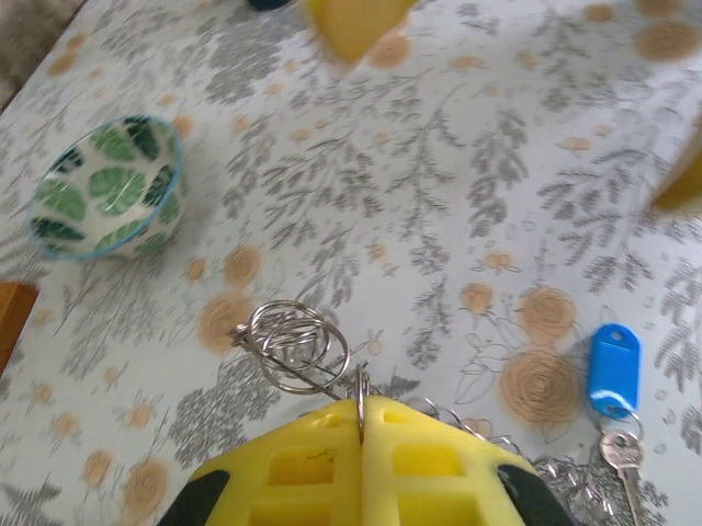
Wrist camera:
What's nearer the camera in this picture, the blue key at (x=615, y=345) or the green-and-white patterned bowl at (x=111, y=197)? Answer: the blue key
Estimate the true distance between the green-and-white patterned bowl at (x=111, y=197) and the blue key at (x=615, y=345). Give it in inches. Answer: approximately 14.5 in
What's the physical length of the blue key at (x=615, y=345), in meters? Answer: approximately 0.047 m
